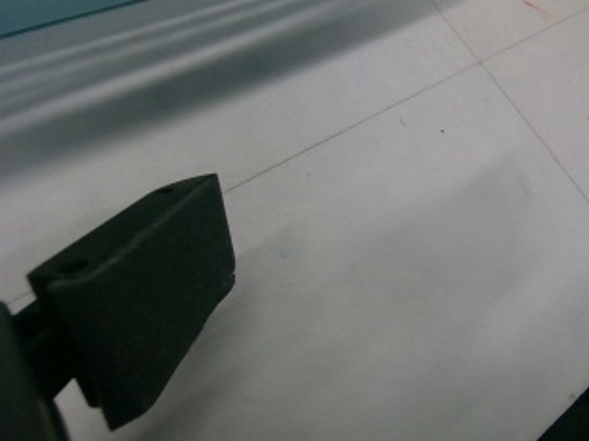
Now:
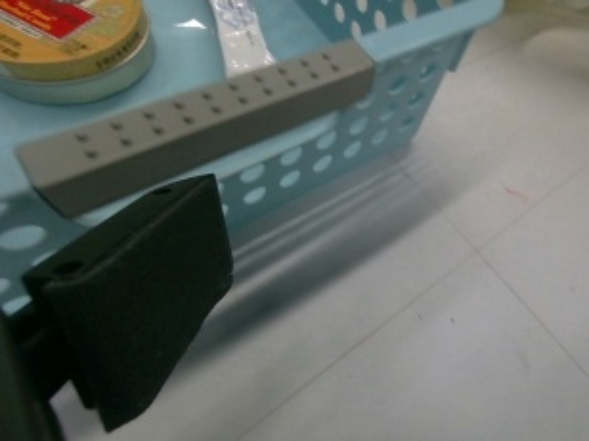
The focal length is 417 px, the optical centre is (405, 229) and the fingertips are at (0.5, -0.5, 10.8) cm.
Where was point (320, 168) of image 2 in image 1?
out of view
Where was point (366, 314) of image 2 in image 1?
[336, 110]
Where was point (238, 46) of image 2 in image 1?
out of view
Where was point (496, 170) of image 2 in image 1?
out of view
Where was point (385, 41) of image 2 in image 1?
out of view
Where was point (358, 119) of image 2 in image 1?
out of view
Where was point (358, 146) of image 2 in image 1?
out of view
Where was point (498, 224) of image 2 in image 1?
[509, 36]
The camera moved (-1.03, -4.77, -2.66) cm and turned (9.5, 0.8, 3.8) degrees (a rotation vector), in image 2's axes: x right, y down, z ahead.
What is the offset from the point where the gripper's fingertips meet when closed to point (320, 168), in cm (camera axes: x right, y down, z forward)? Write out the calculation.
In image 1: out of view, so can't triangulate
Estimated depth ≈ 16.8 cm
Right of the camera = (x - centre x) · depth / focal length = (320 - 405) · 16.8 / 417 = -3.4 cm
Down from the camera = (y - centre y) · depth / focal length = (168 - 229) · 16.8 / 417 = -2.5 cm
From the fingertips = (right, down, depth) - fingertips = (-3.4, -2.5, 16.8) - (0.5, -0.5, 10.8) = (-3.9, -2.0, 6.0) cm
Is that point where the fingertips would close? no
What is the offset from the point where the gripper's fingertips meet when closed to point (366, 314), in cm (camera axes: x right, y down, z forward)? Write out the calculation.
In image 1: (336, 110)
Lens distortion: small
Corrected for the turn = (336, 110) rotated by (-9.5, -0.8, -3.8) degrees = (327, 187)
Disparity in y = 187 - 314 = -127 px
Pixels from centre = 187 - 229 = -42 px
Depth = (focal length · move down - pixels from centre · move ahead) / disparity = (417 · (-4.77) - (-42) · (-2.66)) / (-127) = (-1989.09 - 111.72) / (-127) = -2100.81 / (-127) = 16.5 cm
Right of the camera = (x - centre x) · depth / focal length = (366 - 405) · 16.5 / 417 = -1.5 cm
Down from the camera = (y - centre y) · depth / focal length = (314 - 229) · 16.5 / 417 = 3.4 cm
From the fingertips = (right, down, depth) - fingertips = (-1.5, 3.4, 16.5) - (0.5, -0.5, 10.8) = (-2.0, 3.9, 5.7) cm
Is that point where the fingertips would close? no
